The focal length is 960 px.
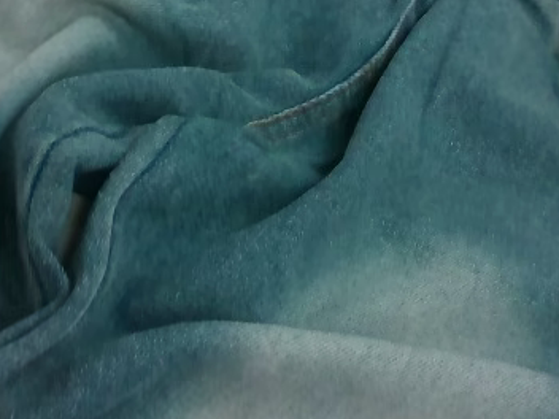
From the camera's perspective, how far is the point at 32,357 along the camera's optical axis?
216mm

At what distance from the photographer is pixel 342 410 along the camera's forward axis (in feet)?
0.869

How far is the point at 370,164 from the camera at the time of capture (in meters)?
0.321

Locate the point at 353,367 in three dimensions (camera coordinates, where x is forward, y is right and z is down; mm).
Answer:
(268, 20, 43)

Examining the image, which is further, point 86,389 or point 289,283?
point 289,283

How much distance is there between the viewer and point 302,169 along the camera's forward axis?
1.026ft

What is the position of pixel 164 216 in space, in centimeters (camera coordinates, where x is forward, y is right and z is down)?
(27.6, -3.3, 0.2)

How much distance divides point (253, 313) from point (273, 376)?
0.022m

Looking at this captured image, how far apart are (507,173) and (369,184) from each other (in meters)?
0.065

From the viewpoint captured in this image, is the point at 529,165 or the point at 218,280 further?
the point at 529,165

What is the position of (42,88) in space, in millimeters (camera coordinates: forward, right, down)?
(278, -69, -36)

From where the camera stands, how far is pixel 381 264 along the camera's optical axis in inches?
12.02

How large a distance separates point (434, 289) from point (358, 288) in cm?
2.9

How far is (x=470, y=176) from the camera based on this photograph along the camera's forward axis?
1.137 feet

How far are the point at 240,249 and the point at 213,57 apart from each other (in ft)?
0.262

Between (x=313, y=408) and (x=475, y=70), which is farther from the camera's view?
(x=475, y=70)

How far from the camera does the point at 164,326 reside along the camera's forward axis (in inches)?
10.05

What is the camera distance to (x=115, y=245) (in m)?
0.253

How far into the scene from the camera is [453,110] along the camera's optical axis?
35.7cm

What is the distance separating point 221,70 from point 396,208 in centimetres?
7.5

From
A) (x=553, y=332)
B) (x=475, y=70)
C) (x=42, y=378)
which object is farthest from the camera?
(x=475, y=70)

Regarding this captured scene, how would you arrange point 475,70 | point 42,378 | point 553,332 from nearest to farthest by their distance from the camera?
point 42,378, point 553,332, point 475,70
